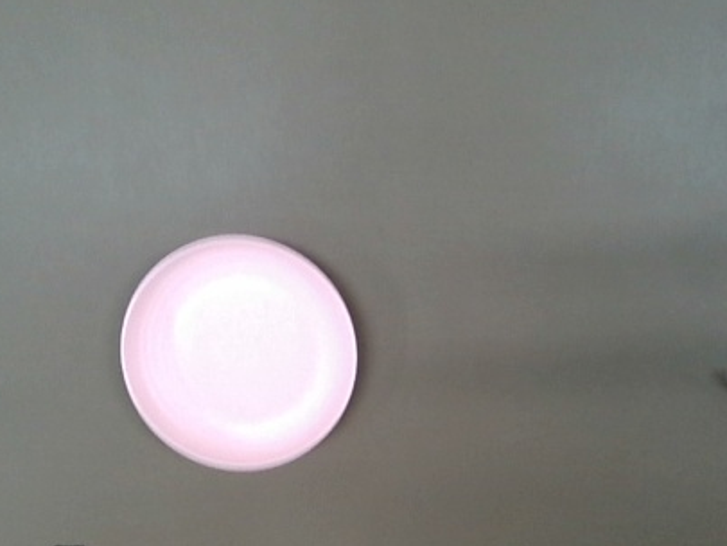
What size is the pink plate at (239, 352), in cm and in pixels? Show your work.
Physical span ≈ 19.8 cm
Opposite edges: (121, 353), (358, 353)
Span in pixels = 358 - 121 = 237 px
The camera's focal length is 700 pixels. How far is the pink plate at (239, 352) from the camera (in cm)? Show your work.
Depth = focal length * physical span / span in pixels = 700 * 19.8 / 237 = 58.5 cm
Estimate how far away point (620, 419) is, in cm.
60.4
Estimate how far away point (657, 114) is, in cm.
55.5
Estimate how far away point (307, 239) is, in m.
0.585
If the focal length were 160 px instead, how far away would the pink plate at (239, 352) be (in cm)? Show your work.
Depth = focal length * physical span / span in pixels = 160 * 19.8 / 237 = 13.4 cm
